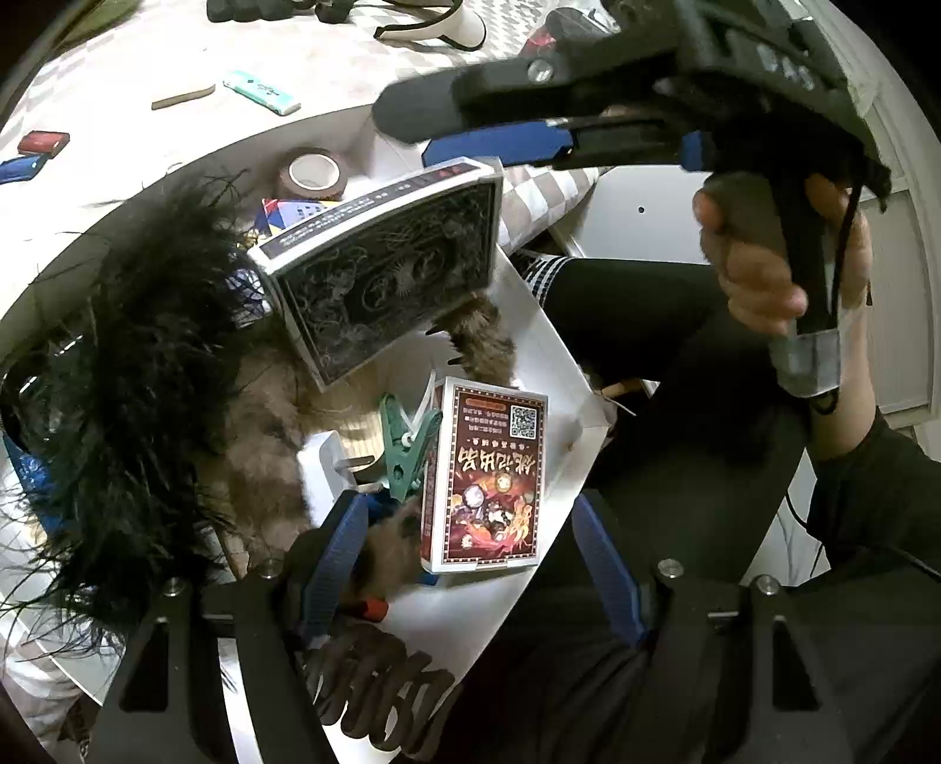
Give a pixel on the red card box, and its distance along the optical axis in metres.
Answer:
x=484, y=481, 0.158 m
